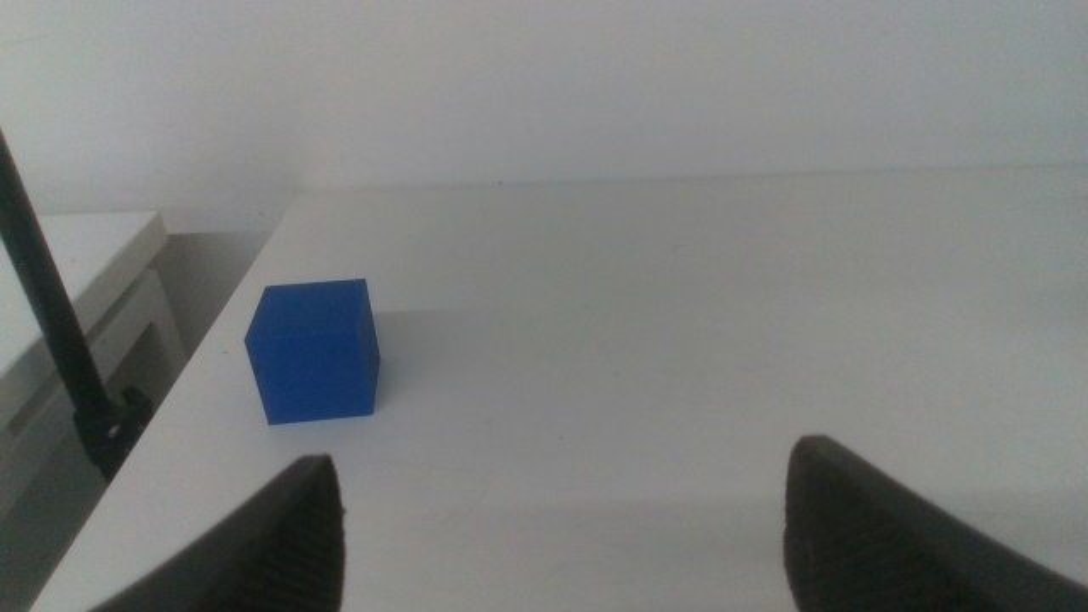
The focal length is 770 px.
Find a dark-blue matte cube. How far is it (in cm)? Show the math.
Location: (311, 339)
Endpoints: (305, 284), (319, 419)
Apparent size = √((319 − 305)² + (419 − 284)²) = 136 px
Real size ≈ 7.0 cm
Depth = focal length × real size ÷ apparent size = 770 × 7.0 ÷ 136 = 39.6 cm
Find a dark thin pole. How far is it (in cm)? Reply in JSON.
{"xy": [21, 230], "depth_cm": 42.2}
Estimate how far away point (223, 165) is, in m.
0.626
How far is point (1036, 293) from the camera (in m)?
0.456
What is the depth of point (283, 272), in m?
0.524
